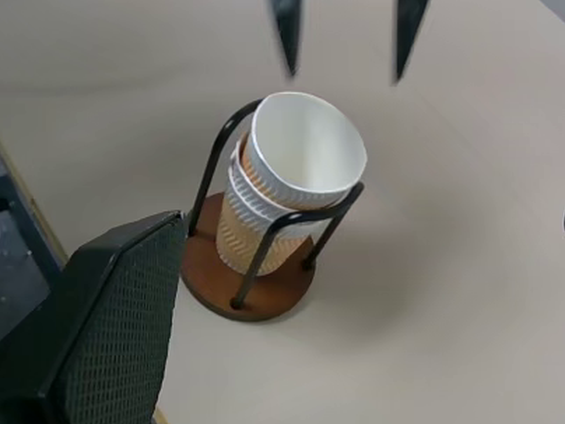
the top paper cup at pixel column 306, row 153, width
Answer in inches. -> approximately 2.6 inches
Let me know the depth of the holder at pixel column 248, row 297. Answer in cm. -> approximately 37.0 centimetres
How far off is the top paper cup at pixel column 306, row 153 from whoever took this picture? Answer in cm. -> approximately 32.4 centimetres
